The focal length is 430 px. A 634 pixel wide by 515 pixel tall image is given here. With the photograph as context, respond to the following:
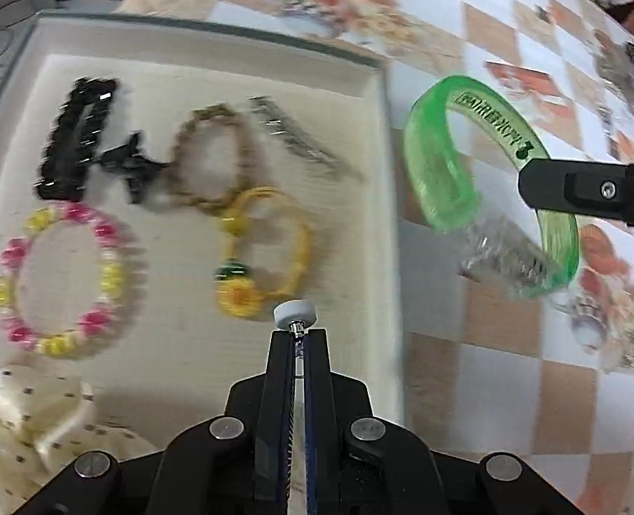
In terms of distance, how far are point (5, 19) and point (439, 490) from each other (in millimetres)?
1262

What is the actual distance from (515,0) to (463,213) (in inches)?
17.06

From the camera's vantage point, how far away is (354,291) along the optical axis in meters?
0.223

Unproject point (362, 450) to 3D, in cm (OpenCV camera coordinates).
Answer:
(0.9, 3.7, 7.7)

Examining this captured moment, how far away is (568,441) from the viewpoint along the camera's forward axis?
238mm

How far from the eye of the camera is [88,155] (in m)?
0.193

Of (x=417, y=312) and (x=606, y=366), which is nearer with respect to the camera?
(x=417, y=312)

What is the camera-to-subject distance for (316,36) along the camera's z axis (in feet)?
0.906

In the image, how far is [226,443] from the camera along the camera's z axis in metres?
0.077

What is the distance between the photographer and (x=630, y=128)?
38.2 cm

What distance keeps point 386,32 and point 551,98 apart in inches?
6.81

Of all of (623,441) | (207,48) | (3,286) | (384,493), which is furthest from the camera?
(623,441)

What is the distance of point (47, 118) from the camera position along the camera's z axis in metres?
0.199

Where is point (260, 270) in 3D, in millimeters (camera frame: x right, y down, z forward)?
(-28, 6, 210)

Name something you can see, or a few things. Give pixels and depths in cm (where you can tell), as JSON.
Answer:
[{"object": "black hair clip", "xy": [80, 146], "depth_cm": 19.2}, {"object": "silver clip", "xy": [297, 139], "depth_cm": 23.7}, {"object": "yellow pineapple bracelet", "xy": [262, 258]}, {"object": "pink-and-yellow bead bracelet", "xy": [66, 286]}, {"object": "brown braided bracelet", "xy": [209, 160]}, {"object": "cream tray", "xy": [213, 37], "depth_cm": 21.8}]

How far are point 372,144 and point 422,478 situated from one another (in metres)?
0.201

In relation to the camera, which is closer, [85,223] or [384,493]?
[384,493]

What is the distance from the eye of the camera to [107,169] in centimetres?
19.7
